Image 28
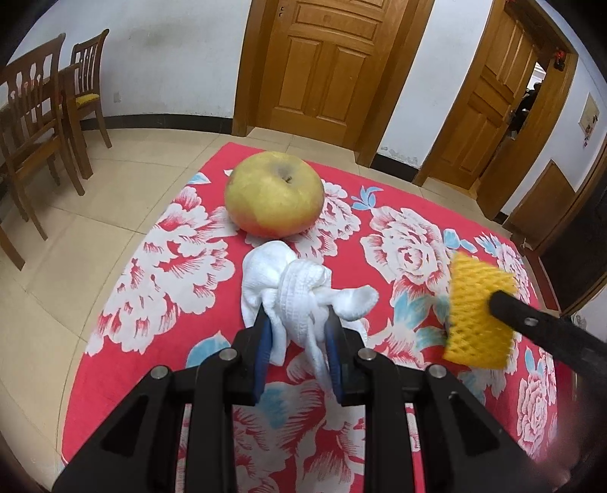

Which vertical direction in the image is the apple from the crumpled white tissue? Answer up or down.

Up

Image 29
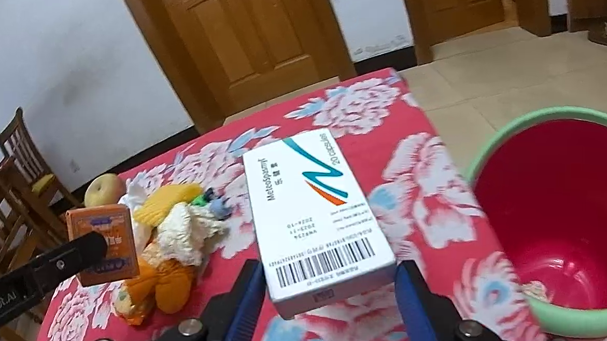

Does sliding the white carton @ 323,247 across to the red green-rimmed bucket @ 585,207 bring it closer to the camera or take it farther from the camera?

Farther

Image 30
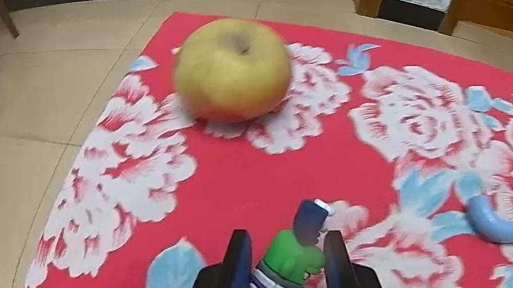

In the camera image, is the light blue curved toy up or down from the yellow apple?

Down

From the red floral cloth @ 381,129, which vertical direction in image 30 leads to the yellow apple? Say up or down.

Up

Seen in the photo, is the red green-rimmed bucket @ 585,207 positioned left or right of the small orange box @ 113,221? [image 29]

Right

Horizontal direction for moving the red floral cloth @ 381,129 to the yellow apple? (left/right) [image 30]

Left

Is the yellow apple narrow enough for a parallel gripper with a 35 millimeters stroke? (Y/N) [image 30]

N

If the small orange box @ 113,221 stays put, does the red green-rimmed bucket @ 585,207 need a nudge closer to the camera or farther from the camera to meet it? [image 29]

Closer

